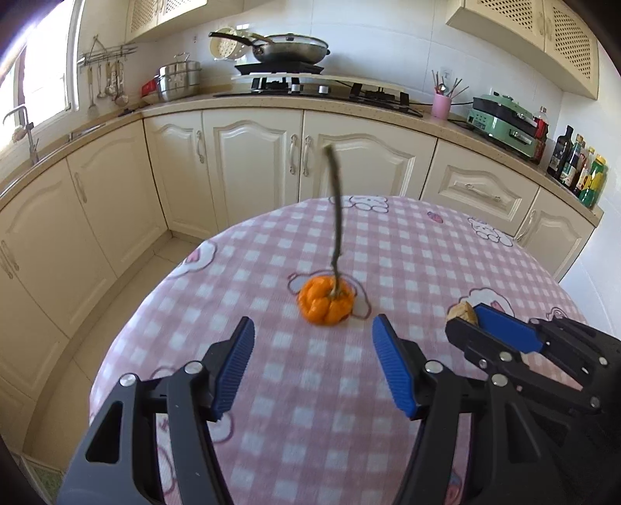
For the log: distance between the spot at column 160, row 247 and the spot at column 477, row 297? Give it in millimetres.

1476

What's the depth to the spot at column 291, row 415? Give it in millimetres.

119

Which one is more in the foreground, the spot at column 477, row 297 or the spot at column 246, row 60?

spot at column 477, row 297

